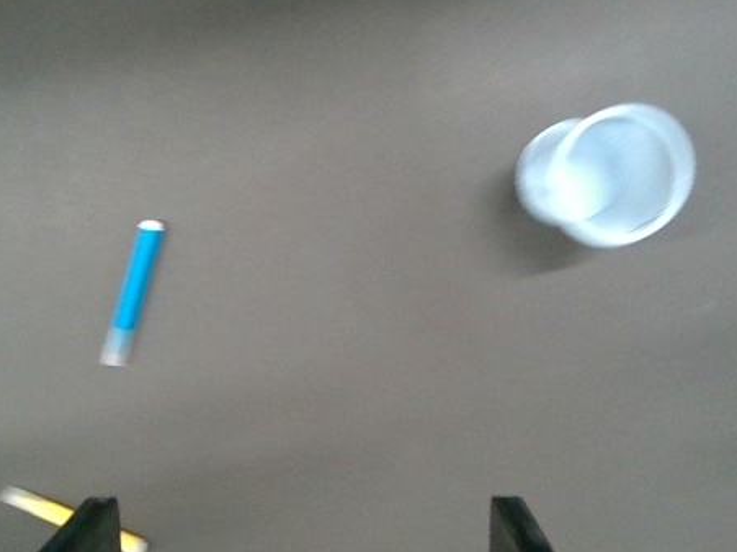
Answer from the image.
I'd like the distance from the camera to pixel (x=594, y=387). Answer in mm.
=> Approx. 553 millimeters
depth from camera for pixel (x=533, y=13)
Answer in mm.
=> Approx. 509 millimeters
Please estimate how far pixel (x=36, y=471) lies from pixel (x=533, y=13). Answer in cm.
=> Approx. 59 centimeters
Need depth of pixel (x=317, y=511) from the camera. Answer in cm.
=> Approx. 57 centimeters
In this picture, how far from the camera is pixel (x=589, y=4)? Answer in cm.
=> Approx. 51 centimeters
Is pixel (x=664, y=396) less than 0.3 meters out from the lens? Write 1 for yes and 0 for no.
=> 0
